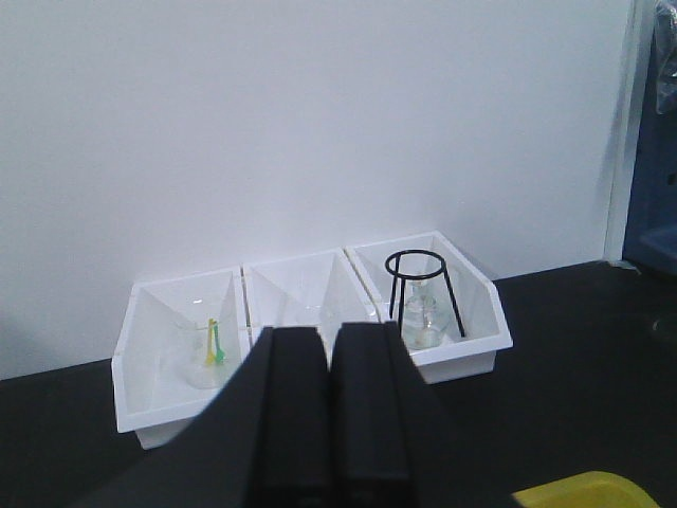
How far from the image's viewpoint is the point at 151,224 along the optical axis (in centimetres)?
73.8

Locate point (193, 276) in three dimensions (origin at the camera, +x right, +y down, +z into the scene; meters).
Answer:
(-0.200, 0.067, 0.773)

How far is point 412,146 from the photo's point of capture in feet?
2.547

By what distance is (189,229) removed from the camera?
75.3 centimetres

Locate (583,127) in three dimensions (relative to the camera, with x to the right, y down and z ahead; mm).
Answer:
(399, -163, 823)

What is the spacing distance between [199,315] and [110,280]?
13.6 centimetres

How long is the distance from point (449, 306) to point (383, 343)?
666 millimetres

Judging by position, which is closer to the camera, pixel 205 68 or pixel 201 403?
pixel 201 403

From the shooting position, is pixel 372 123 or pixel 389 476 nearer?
pixel 389 476

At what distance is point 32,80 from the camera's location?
638 millimetres

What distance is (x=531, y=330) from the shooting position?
763 millimetres

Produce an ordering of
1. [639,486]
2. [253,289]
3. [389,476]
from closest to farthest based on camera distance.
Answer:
[389,476] → [639,486] → [253,289]

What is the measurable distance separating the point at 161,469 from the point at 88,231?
0.722 m

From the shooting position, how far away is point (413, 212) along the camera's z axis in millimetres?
820

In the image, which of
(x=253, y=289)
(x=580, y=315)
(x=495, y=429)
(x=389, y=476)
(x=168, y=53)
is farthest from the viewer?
(x=580, y=315)

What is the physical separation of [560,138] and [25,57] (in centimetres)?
75.2

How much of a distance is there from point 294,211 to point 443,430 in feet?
2.303

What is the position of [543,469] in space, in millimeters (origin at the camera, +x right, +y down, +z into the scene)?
(223, 247, 547)

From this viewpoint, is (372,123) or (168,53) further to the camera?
(372,123)

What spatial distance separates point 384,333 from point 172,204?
670 mm

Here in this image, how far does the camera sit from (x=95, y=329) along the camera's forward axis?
2.561 ft

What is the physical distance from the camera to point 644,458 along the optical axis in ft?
1.792

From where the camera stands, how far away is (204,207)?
0.745m
